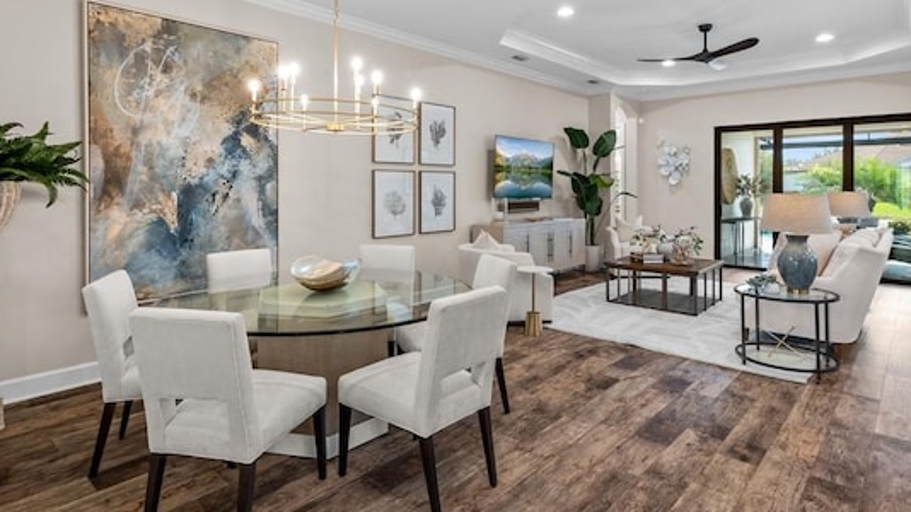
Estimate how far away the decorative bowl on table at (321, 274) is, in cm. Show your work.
Edge pixels: (290, 267), (356, 274)
True size ≈ 35.0 cm
Apparent size = √((356 - 290)² + (274 - 267)²) = 66 px
Focal length ≈ 530 px
Depth = focal length · true size / apparent size = 530 · 35.0 / 66 = 281.1 cm
